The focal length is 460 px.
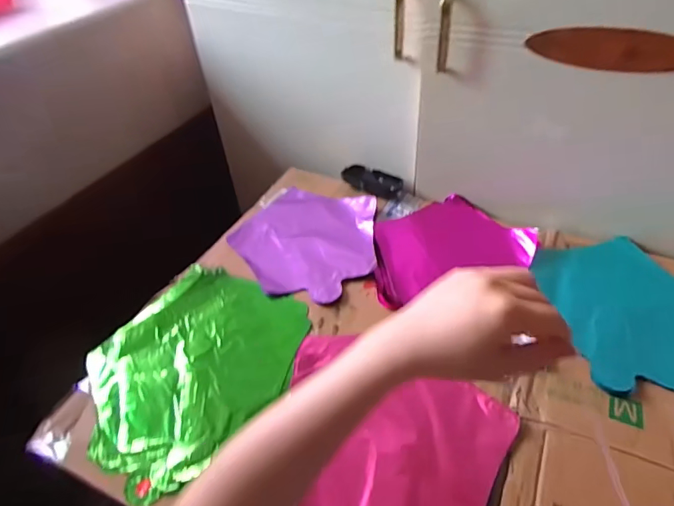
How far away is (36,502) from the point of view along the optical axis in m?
0.899

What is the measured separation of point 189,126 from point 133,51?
23.2cm

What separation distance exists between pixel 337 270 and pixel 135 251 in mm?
596

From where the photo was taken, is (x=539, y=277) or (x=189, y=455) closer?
(x=189, y=455)

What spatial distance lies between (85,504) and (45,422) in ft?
2.198

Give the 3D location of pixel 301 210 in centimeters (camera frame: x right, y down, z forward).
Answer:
(-5.9, -7.4, 78.7)

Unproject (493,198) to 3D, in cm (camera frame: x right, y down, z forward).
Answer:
(26.3, -9.3, 75.7)

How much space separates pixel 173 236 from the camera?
1169 millimetres

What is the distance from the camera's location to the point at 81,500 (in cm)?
105.8

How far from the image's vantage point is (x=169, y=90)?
1.106 m

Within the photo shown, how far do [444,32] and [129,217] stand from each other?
78.4 cm

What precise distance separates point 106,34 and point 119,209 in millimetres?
357

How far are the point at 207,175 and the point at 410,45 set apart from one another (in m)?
0.768

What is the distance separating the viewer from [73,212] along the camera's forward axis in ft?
2.868

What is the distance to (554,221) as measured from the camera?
2.366ft

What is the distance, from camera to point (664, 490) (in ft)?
1.480

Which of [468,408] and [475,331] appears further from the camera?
[468,408]

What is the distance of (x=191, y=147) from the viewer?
1.202 metres

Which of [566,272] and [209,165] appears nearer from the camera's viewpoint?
[566,272]

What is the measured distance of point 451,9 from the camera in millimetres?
561

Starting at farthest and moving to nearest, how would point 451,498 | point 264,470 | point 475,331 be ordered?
1. point 451,498
2. point 264,470
3. point 475,331

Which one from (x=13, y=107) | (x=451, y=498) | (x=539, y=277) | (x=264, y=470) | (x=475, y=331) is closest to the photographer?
(x=475, y=331)

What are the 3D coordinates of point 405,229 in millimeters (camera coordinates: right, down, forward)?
(109, -39, 722)
